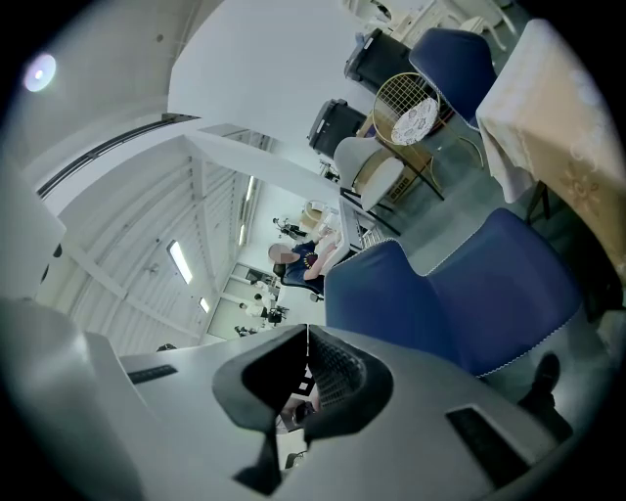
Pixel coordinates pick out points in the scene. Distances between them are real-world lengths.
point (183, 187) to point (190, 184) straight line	0.17 m
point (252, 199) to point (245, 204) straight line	0.28 m
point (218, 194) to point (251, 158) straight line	2.23 m
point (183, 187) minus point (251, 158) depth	0.43 m
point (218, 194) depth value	2.91 m
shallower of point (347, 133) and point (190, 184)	Point (347, 133)
